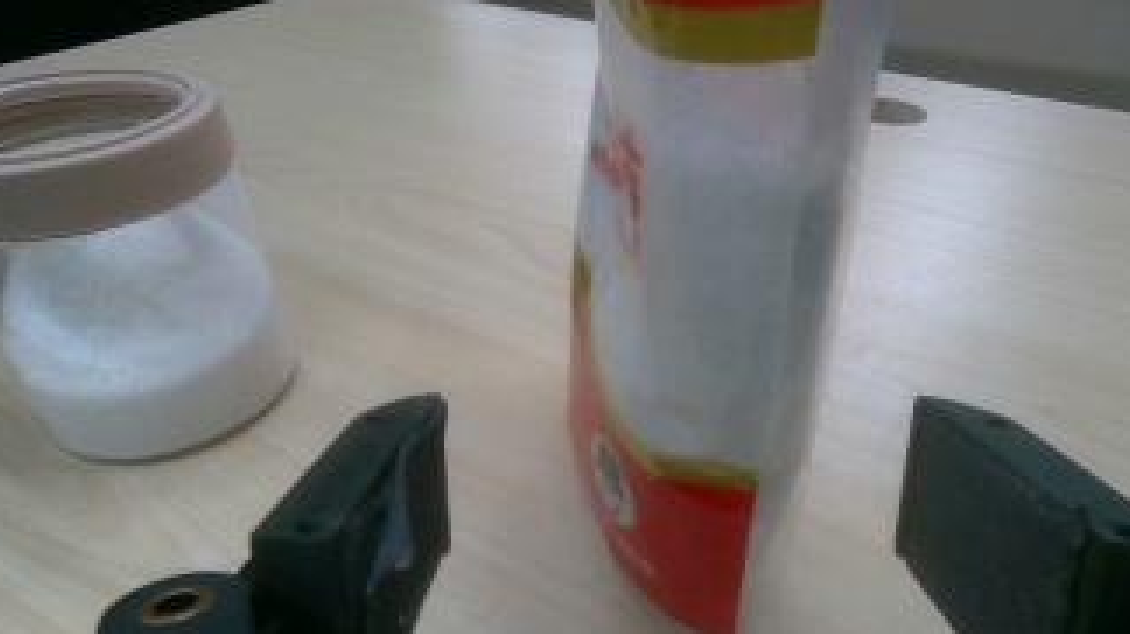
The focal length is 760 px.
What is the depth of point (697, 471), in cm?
12.8
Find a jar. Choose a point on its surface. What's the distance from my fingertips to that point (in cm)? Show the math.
Where the fingertips would meet: at (664, 436), depth: about 11.2 cm
Jar: at (57, 176), depth: about 17.2 cm
Ahead = object depth - fingertip depth = 17.2 - 11.2 = 6.0 cm
Right of the fingertips: about -13.3 cm
Down from the fingertips: about -5.6 cm
Distance = sqrt(ahead^2 + right^2 + down^2) = sqrt(6.0^2 + (-13.3)^2 + (-5.6)^2) = 15.6 cm
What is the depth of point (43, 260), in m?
0.18
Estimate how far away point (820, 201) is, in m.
0.10
